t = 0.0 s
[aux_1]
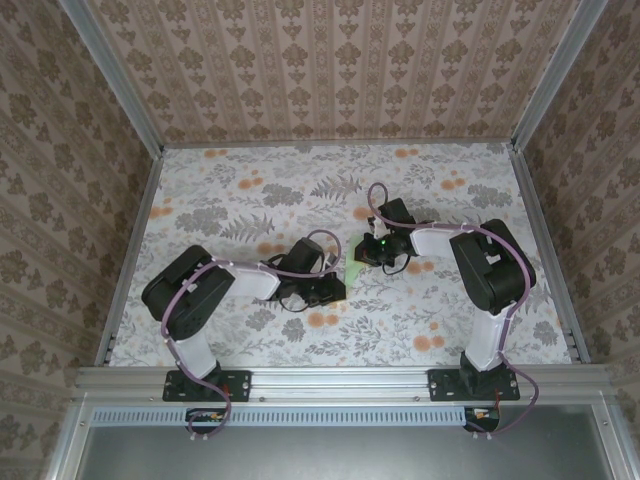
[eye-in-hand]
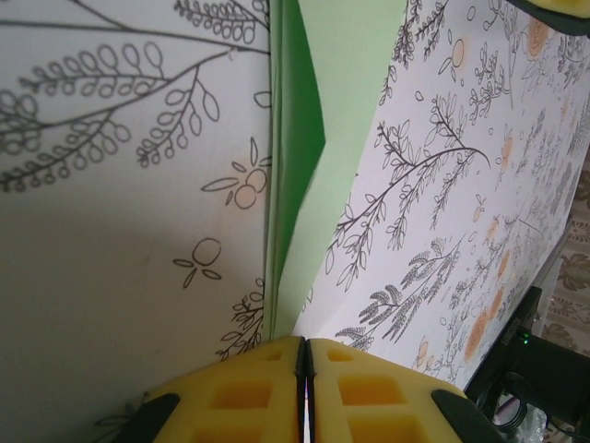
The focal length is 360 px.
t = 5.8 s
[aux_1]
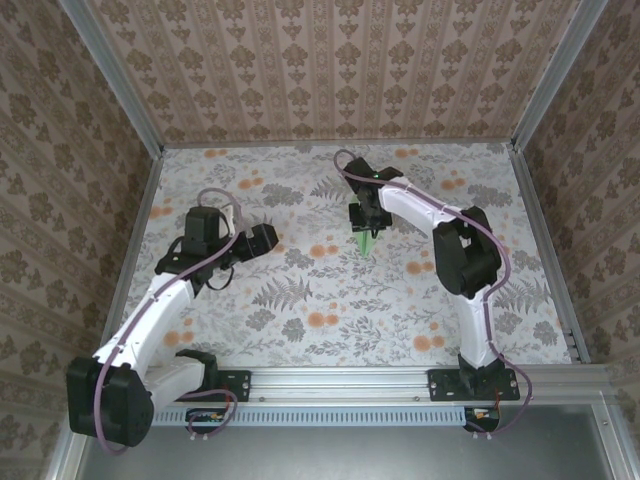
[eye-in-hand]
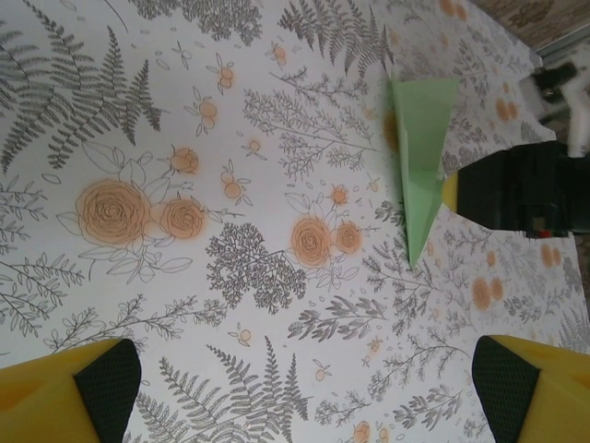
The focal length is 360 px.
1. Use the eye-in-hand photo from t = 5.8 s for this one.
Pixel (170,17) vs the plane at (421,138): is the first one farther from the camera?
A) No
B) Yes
A) No
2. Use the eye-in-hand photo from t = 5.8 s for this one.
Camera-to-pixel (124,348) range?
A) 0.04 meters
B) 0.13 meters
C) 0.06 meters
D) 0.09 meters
D) 0.09 meters
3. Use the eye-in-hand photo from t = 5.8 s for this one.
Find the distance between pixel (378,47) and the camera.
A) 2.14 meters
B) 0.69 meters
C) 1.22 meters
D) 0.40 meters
D) 0.40 meters
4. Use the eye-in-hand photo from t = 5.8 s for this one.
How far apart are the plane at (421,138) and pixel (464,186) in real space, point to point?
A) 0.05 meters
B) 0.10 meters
B) 0.10 meters
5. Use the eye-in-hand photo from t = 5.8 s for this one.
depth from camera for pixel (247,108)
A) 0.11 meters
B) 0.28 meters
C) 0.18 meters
B) 0.28 meters
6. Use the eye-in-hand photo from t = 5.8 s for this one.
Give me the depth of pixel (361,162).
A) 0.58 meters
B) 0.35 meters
B) 0.35 meters
